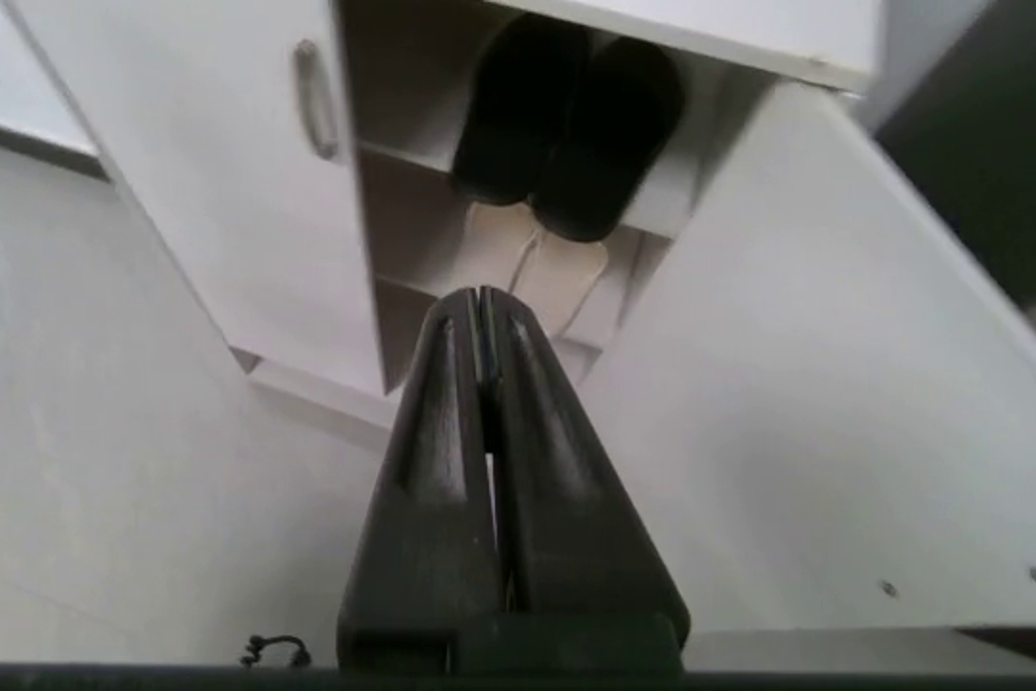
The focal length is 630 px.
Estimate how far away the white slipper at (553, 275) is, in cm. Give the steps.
Physical size ~ 8.9 cm
Edges: (526, 258), (586, 296)
Size in pixels = sqrt((586 - 526)**2 + (296 - 258)**2) = 71 px
Depth = focal length * physical size / size in pixels = 630 * 8.9 / 71 = 79.0 cm
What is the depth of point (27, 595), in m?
1.047
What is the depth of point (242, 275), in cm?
77.4
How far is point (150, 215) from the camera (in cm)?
70.3
